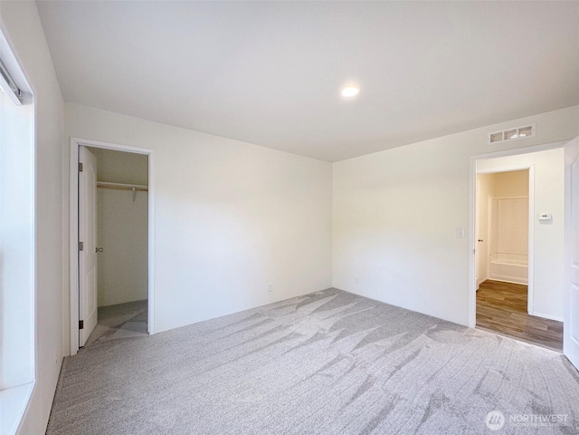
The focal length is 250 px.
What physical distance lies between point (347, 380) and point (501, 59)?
2690 mm

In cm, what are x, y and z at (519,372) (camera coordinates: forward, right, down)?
(218, 203, 137)

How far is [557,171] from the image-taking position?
136 inches

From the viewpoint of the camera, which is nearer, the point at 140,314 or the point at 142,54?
the point at 142,54

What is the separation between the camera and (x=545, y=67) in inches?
72.0

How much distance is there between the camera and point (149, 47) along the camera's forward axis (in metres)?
1.65

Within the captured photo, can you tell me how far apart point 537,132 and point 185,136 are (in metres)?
4.04

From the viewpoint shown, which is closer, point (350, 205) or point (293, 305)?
point (293, 305)

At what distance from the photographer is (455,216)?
327 cm

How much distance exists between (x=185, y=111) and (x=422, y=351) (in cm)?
352

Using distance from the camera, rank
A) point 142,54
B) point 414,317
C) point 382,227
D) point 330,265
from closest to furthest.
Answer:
point 142,54 → point 414,317 → point 382,227 → point 330,265

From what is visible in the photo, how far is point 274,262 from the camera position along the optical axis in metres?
4.08

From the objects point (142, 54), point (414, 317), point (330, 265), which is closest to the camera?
point (142, 54)

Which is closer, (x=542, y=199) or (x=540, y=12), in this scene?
(x=540, y=12)

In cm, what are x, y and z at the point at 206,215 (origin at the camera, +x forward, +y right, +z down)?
(335, -112, -3)

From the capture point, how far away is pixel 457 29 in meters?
1.47

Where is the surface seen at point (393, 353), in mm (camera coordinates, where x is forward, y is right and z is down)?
(2494, 1054, 1374)

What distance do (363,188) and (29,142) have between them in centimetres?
410

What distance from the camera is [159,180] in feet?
9.76

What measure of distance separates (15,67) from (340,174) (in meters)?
4.32

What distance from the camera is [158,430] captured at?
1.59 m

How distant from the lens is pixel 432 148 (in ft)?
11.5

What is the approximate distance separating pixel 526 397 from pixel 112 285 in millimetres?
5009
